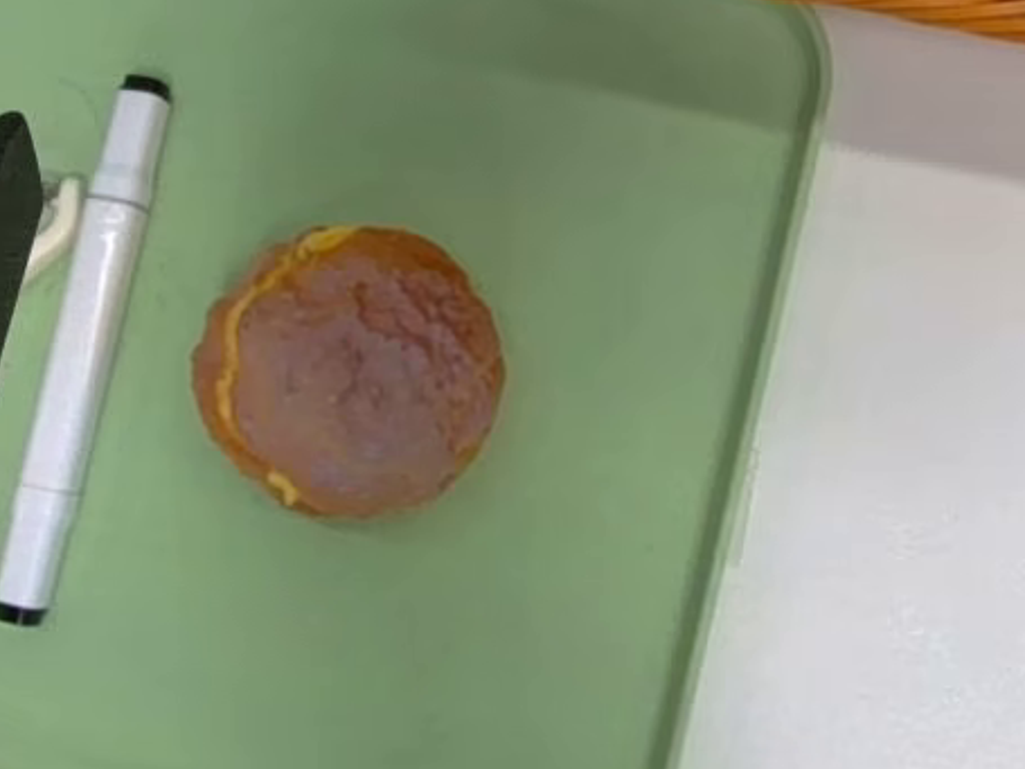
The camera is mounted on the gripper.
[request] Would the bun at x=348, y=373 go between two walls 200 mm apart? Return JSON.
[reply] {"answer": true}
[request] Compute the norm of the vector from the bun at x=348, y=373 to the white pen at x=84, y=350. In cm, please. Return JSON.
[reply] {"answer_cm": 9.6}
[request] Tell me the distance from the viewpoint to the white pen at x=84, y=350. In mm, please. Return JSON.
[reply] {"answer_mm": 402}
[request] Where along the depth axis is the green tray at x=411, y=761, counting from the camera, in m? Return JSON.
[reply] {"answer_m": 0.376}
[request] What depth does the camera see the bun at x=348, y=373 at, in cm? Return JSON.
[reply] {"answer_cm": 34.4}
